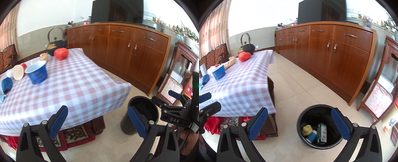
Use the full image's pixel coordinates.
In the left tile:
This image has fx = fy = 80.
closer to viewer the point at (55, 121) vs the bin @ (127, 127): point at (55, 121)
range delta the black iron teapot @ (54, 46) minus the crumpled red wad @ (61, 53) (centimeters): 5
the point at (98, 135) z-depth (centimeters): 46
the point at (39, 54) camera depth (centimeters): 181
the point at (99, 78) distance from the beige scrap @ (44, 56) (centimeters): 31
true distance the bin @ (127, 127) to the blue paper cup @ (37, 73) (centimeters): 54
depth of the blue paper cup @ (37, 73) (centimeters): 17
